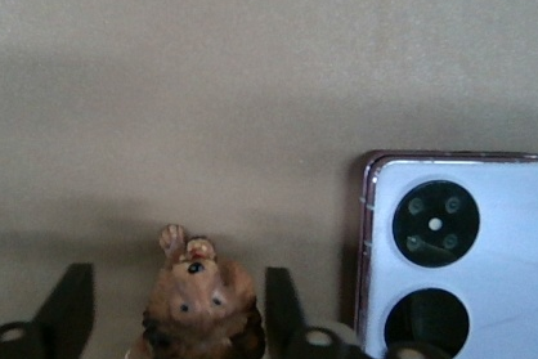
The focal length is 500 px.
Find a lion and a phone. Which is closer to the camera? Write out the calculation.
Lion: pixel (201, 341), depth ~ 13.2 cm
Phone: pixel (461, 252), depth ~ 16.6 cm
Depths: 13.2 < 16.6
Answer: lion
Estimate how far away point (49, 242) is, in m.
0.18
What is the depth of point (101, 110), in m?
0.18
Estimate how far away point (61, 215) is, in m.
0.18
